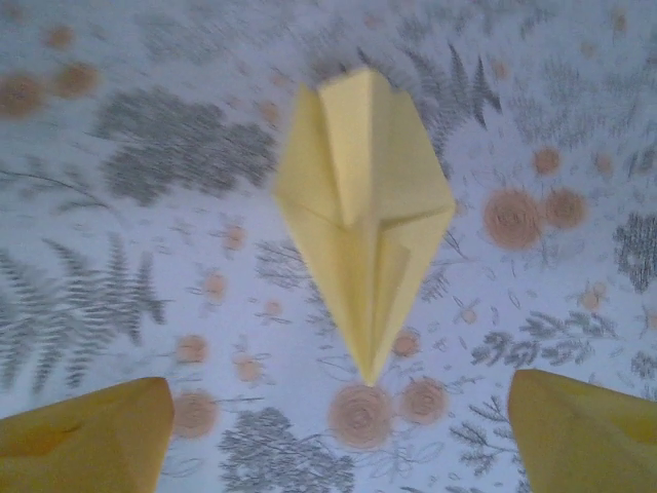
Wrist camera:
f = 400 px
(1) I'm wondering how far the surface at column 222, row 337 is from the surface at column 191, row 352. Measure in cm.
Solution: Approximately 2.2 cm.
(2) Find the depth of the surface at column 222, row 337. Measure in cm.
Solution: Roughly 26.0 cm.
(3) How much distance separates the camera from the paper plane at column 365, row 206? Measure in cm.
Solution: Approximately 24.4 cm.
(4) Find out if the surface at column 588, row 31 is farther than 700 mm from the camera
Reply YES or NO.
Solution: NO
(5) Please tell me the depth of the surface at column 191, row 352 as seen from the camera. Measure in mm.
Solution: Maybe 257 mm.
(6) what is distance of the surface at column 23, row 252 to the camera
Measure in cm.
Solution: Looks like 26.3 cm.
